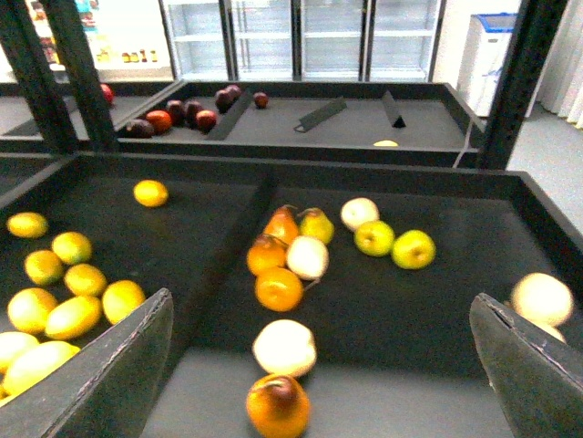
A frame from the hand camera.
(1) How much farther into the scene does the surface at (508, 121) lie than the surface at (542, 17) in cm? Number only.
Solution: 14.5
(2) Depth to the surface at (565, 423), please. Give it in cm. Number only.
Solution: 6.9
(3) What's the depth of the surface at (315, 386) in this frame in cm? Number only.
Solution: 50.2
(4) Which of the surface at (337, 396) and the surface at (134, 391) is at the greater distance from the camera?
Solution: surface at (337, 396)
